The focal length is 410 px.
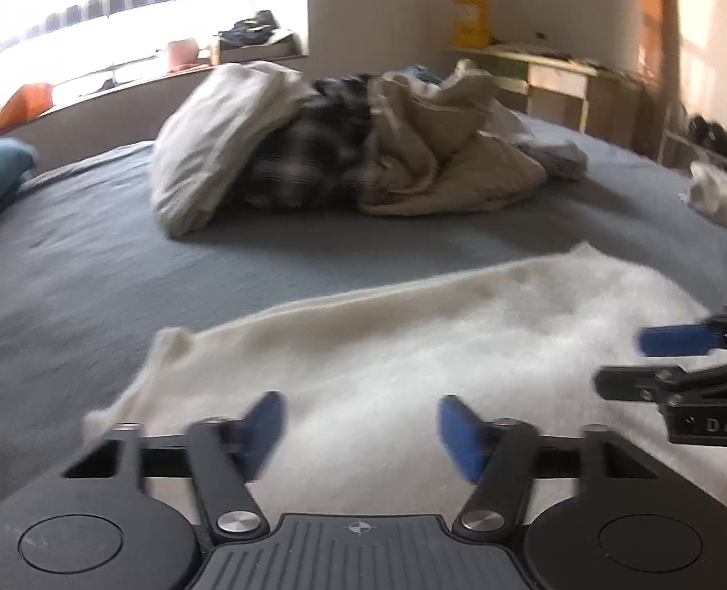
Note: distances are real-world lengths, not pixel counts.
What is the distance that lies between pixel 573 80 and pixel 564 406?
1.614 metres

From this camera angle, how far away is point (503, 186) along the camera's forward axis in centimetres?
44.5

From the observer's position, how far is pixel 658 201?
1.671 feet

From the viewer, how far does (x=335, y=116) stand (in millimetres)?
454

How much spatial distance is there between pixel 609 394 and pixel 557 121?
1.698 metres

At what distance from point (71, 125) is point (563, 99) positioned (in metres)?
1.988

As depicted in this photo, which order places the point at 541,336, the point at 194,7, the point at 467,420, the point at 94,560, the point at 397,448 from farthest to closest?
1. the point at 194,7
2. the point at 541,336
3. the point at 397,448
4. the point at 467,420
5. the point at 94,560

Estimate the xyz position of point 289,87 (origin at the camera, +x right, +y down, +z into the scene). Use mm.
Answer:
(-82, -235, 419)

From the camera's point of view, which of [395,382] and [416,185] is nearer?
[395,382]

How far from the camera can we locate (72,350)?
0.884 feet

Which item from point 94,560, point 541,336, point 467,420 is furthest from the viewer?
point 541,336

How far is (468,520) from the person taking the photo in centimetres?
6.1

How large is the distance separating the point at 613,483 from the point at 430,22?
7.011 feet

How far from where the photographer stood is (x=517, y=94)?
5.199ft

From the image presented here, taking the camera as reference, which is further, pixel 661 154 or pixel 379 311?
pixel 661 154

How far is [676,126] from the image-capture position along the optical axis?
125.5cm

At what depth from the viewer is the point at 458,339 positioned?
0.253 metres

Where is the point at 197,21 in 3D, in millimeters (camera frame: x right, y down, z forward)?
(-925, -1552, 1807)

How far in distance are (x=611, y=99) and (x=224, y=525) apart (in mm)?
1901

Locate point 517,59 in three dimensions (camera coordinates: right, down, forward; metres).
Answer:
(0.678, -1.038, 1.506)

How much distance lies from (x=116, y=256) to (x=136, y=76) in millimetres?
2056

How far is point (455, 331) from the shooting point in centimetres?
26.1

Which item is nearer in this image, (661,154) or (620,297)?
(620,297)
